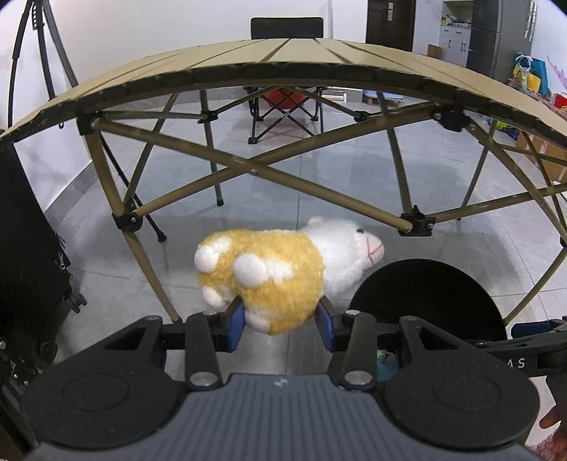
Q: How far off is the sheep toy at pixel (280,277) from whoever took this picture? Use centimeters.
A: about 12.1 centimeters
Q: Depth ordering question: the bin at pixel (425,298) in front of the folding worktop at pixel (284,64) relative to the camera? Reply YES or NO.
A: NO
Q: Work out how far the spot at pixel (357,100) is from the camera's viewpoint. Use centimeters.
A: about 165.5 centimeters
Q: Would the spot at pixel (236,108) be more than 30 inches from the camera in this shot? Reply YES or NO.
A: YES
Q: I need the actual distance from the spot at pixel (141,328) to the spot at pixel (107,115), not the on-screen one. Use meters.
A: about 0.275 meters
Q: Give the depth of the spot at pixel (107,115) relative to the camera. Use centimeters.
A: about 23.4 centimeters
